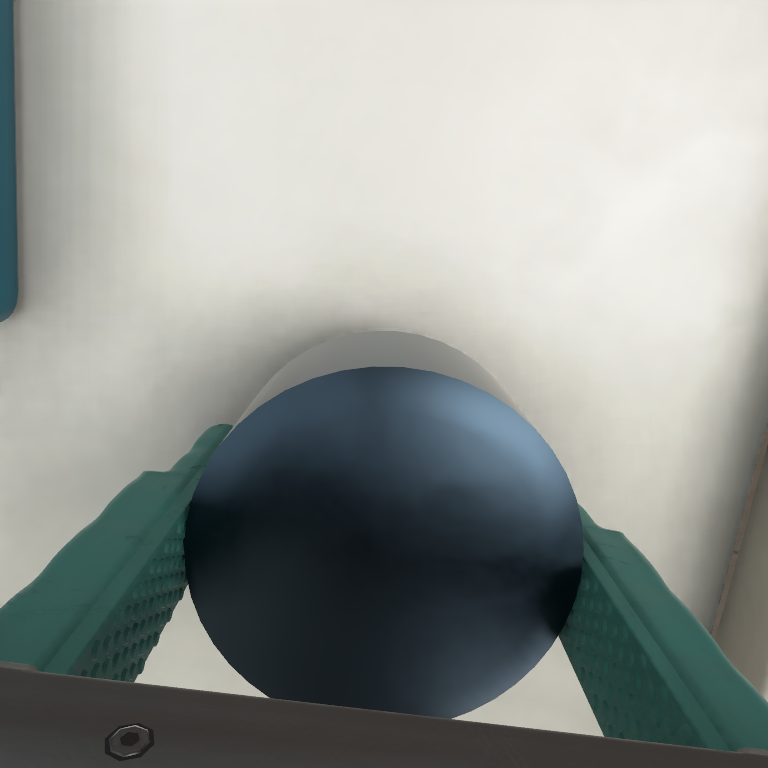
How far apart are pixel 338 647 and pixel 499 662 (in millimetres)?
37

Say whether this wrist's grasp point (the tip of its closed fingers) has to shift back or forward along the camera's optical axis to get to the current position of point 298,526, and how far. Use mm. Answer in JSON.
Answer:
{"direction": "back", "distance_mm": 69}

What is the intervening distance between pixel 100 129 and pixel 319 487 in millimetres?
135

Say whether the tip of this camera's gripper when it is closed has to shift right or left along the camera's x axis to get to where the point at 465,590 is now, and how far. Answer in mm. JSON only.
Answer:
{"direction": "right", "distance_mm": 20}

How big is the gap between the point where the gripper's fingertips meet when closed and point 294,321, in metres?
0.059

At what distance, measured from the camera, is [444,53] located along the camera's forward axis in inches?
7.33

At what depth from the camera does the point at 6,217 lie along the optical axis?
0.187 meters

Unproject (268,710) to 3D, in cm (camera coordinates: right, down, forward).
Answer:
(-1.3, 3.7, 7.0)

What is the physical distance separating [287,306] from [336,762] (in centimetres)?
15.5

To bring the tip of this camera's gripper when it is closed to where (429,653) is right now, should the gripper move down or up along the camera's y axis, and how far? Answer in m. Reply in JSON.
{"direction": "down", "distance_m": 0.030}

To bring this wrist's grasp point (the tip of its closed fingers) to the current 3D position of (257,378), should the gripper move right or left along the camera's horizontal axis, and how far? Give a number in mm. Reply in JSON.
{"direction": "left", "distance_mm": 41}

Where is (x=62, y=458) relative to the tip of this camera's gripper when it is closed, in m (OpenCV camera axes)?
(-0.108, -0.006, 0.009)

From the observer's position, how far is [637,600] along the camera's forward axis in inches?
4.99

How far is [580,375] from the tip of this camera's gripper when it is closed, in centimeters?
7.5

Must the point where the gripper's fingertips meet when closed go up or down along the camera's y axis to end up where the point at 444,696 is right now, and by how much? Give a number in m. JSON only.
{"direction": "down", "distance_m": 0.042}

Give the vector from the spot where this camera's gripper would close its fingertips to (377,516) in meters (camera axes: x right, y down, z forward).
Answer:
(0.000, -0.003, -0.070)

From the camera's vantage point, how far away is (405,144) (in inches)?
7.56

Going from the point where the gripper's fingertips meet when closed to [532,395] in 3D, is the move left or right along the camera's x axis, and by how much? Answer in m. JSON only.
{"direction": "right", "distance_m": 0.051}

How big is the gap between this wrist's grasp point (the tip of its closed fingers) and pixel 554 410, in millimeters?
63

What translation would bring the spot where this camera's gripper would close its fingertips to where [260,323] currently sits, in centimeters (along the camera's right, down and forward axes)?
(-3.9, -5.1, -0.1)
